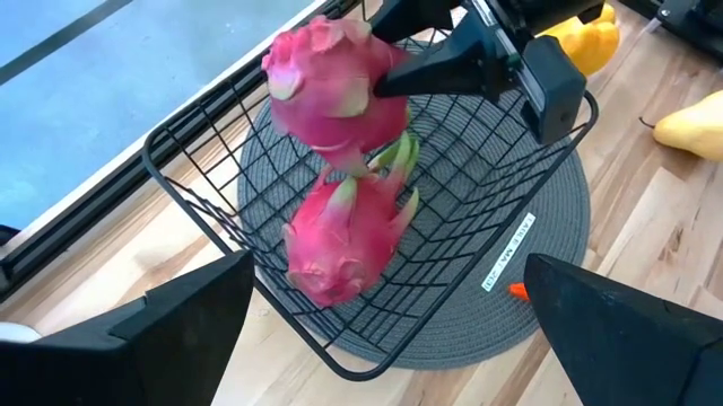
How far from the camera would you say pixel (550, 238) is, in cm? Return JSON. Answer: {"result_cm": 37.9}
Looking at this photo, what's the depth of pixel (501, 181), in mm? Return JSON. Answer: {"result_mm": 398}
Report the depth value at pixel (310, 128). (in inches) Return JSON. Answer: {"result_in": 9.1}
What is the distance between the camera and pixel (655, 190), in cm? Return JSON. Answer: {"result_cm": 40.7}
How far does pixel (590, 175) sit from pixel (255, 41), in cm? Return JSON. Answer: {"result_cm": 159.0}
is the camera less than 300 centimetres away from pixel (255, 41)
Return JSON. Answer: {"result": true}
